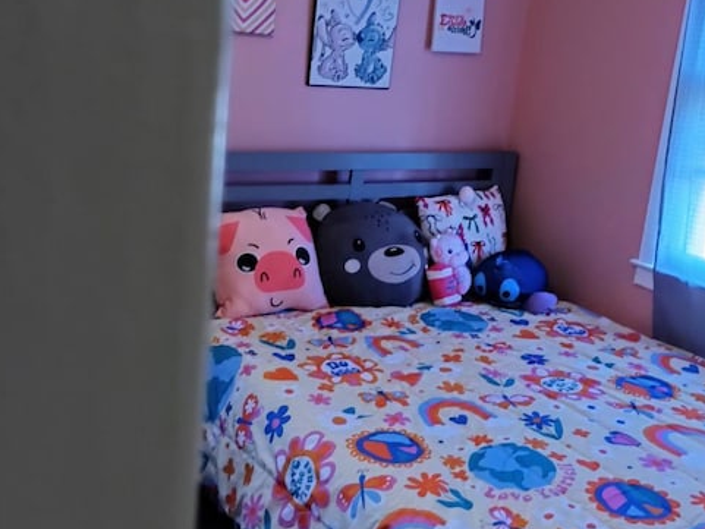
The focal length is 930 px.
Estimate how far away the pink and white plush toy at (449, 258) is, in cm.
355.1
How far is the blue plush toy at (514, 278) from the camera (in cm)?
358.2
